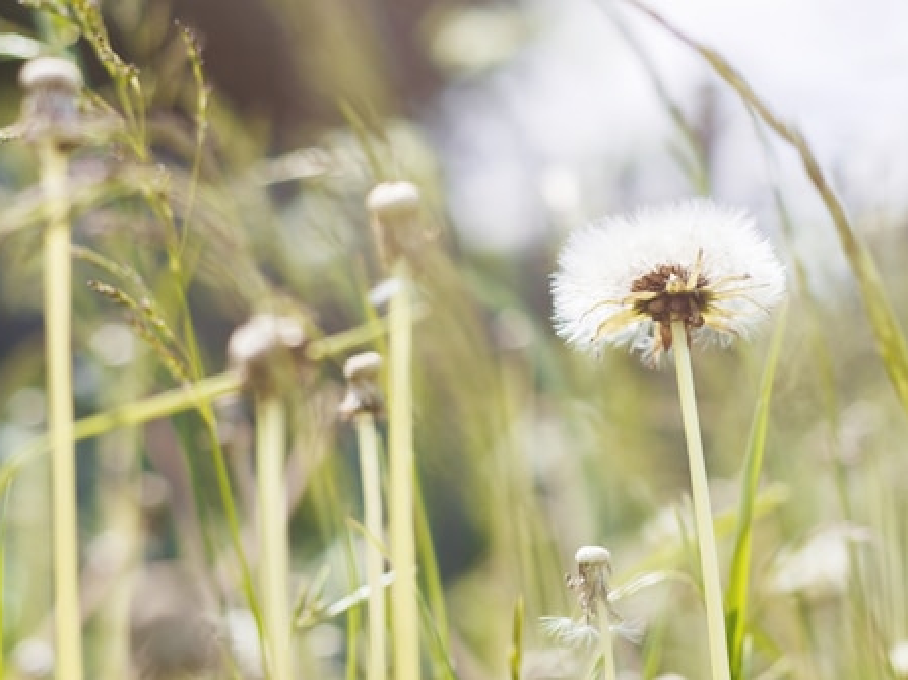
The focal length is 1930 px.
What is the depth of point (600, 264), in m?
0.363
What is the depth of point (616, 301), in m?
0.354
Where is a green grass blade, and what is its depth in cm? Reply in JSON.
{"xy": [744, 520], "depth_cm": 38.8}
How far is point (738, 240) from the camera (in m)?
0.360
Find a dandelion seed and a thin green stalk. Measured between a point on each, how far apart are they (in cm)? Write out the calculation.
Dandelion seed: at (665, 279), depth ≈ 35.6 cm
Thin green stalk: at (281, 614), depth ≈ 39.9 cm
Difference in the image plane ≈ 9.9 cm
Depth difference = 39.9 - 35.6 = 4.3 cm
Total distance = √(difference in the image plane² + depth difference²) = √(9.9² + 4.3²) = 10.8 cm
